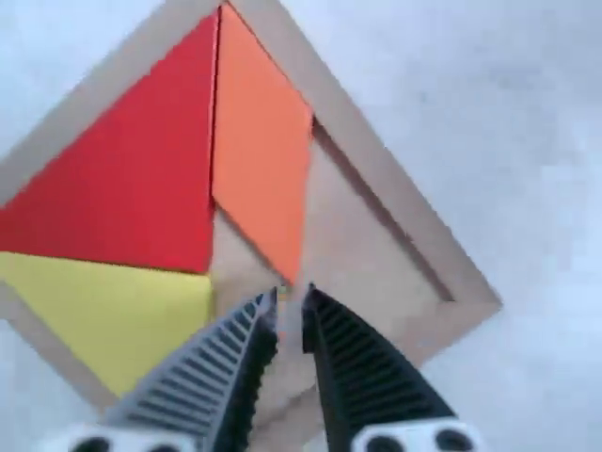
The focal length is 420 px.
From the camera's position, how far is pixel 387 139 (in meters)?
0.117

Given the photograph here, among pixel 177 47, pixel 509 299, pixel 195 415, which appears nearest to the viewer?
pixel 195 415

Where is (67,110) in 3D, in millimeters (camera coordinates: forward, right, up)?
(110, -60, 30)

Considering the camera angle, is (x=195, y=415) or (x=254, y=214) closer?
(x=195, y=415)

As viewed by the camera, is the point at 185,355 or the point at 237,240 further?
the point at 237,240

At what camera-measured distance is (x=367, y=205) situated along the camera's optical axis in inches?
4.67

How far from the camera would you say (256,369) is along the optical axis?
0.338 ft

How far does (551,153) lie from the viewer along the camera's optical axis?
116mm

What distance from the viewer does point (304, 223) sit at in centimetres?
12.1

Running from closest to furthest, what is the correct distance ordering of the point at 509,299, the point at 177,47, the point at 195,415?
the point at 195,415 < the point at 177,47 < the point at 509,299

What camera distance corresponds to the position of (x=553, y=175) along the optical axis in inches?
4.61

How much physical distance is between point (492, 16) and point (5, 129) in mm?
135

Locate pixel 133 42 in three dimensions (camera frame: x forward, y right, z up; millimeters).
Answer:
(107, -42, 46)

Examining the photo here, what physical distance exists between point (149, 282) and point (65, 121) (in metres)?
0.047

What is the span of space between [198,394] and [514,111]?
0.343ft

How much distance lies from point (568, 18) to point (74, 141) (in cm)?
13.1

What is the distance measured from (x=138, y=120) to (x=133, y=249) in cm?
3.5

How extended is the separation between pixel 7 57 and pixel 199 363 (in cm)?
9.8

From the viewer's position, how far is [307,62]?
10.9 cm

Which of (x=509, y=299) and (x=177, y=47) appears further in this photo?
(x=509, y=299)

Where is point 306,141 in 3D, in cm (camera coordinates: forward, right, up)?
(11.3, 0.1, 2.2)

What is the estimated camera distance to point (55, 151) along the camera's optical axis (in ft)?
0.368

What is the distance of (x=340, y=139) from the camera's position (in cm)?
11.3
